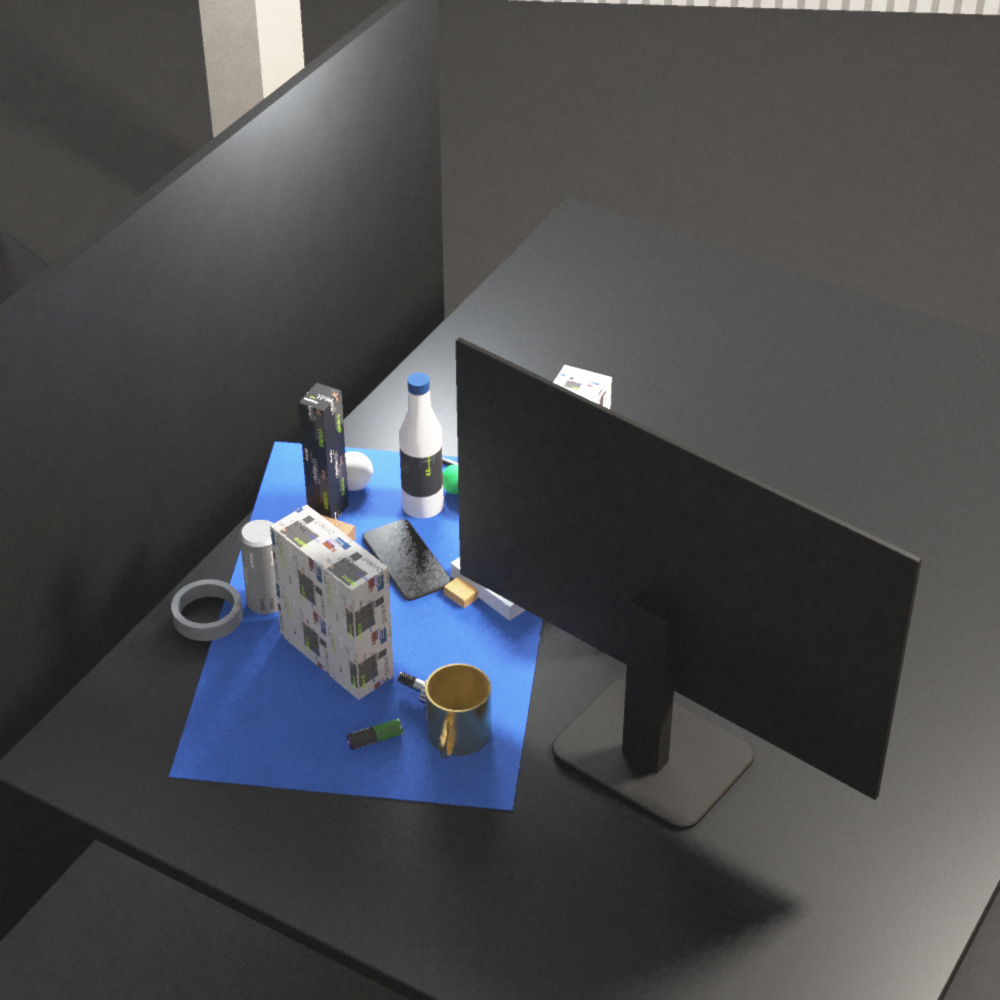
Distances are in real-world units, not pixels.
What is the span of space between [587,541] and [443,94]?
9.667 feet

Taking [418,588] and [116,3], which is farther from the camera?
[116,3]

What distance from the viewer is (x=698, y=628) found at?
98.39 inches

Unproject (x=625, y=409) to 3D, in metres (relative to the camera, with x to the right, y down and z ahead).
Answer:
(0.191, -0.138, 3.217)

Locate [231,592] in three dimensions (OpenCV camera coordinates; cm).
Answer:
(-36.6, 12.6, 288.6)

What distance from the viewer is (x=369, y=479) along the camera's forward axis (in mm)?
3056

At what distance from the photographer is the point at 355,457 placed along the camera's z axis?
3.046m

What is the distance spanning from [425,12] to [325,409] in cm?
95.7

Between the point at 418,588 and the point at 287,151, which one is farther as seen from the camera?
the point at 287,151

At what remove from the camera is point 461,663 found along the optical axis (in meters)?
2.705

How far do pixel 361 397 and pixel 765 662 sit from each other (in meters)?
1.517

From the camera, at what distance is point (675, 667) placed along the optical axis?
256.3 cm

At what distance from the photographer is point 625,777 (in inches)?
104.74

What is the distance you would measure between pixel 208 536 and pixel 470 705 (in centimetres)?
90.1

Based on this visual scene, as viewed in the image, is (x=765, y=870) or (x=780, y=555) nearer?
(x=780, y=555)

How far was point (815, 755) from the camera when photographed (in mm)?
2490

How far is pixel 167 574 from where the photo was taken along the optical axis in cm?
343.3
